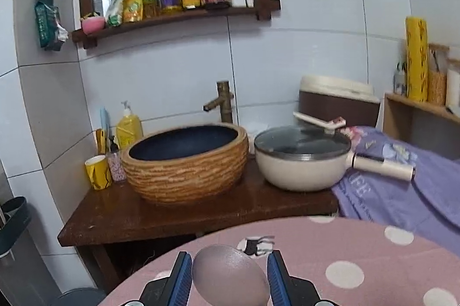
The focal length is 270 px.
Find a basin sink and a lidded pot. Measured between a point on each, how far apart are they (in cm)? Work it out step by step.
Basin sink: pixel (188, 166), depth ≈ 62.8 cm
Lidded pot: pixel (301, 162), depth ≈ 64.3 cm
Gap across the image ≈ 27.6 cm
Depth gap = 64.3 − 62.8 = 1.5 cm
Total distance = √(gap across the image² + depth gap²) = √(27.6² + 1.5²) = 27.6 cm
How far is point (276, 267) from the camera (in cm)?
10.6
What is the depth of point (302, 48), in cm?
92.3
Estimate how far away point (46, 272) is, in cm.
75.5
